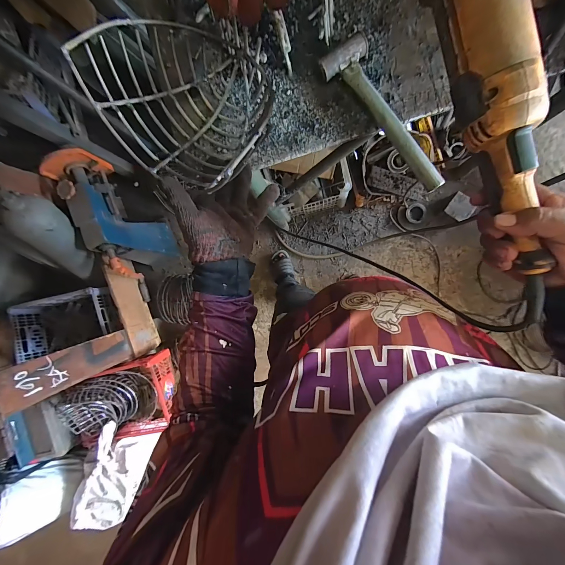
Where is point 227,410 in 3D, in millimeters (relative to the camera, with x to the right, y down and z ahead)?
(-65, 150, 316)

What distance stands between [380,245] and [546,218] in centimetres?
104.8

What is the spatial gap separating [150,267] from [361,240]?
3.446ft

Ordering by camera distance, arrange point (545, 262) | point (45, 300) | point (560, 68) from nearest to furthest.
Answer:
point (545, 262) → point (560, 68) → point (45, 300)

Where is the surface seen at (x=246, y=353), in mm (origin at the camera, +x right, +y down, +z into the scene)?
(-48, 95, 362)

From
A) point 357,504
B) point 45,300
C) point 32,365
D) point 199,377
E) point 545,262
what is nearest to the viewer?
point 357,504

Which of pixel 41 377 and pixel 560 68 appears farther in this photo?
pixel 41 377

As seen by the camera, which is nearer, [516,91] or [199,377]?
[516,91]

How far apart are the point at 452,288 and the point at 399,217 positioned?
0.395 meters

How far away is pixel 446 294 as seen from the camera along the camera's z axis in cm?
121.7

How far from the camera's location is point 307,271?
130.4cm

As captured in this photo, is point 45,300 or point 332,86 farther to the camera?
point 45,300

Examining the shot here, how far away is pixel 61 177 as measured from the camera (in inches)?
40.36

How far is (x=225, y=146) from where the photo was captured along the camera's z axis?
1.371ft

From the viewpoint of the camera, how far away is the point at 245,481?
0.577ft

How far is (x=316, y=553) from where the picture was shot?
0.120 metres

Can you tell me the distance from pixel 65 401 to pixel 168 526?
3.992 ft

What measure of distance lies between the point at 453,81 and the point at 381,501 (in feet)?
1.118

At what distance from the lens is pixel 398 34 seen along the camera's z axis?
392 mm

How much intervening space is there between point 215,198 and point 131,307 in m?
1.016

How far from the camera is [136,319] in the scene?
121.7 centimetres

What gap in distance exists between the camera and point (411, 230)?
120.3 centimetres

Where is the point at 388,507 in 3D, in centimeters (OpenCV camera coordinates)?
(5.2, 11.1, 13.3)
